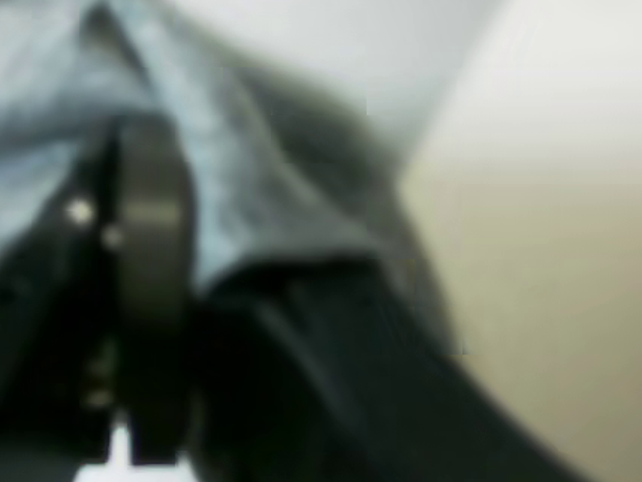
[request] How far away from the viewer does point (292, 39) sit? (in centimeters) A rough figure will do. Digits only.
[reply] 24
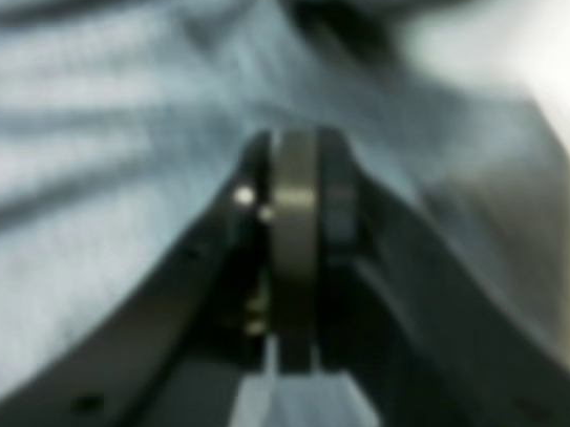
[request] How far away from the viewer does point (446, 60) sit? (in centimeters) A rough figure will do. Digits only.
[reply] 17
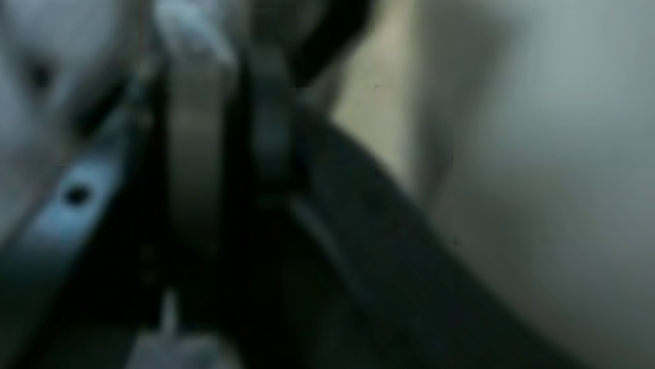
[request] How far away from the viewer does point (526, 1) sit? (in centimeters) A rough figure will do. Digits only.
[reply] 31
